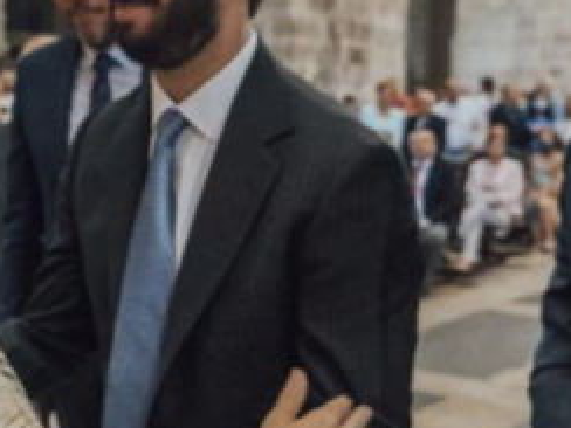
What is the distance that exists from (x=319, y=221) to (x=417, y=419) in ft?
10.8

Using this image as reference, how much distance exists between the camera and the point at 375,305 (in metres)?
1.43

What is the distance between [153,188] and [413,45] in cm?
2115

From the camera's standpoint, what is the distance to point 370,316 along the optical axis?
142 cm

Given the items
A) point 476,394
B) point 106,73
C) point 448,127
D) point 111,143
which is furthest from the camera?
point 448,127

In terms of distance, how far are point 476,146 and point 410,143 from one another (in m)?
1.96

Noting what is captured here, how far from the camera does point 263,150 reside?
57.3 inches

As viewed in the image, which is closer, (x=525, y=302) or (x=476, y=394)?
(x=476, y=394)

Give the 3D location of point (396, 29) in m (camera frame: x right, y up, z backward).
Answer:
(0.97, 1.66, -9.74)

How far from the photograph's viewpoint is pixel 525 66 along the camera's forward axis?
1310cm

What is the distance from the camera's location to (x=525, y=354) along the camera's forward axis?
5.76 metres

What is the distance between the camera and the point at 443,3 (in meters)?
22.2

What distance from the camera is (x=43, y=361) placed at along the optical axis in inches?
65.6

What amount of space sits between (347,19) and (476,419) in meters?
4.94

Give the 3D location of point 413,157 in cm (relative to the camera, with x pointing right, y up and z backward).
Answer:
(91, 42, -806)

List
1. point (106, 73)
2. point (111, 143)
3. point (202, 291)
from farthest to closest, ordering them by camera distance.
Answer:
point (106, 73) > point (111, 143) > point (202, 291)

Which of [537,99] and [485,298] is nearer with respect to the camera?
[485,298]

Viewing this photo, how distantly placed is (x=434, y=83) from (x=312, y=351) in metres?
21.2

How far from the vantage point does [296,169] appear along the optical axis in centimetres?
144

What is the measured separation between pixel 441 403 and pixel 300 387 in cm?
363

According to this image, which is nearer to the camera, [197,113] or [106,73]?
[197,113]

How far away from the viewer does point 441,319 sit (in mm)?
6559

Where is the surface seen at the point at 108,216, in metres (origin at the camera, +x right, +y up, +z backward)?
(-0.26, 0.00, -1.57)
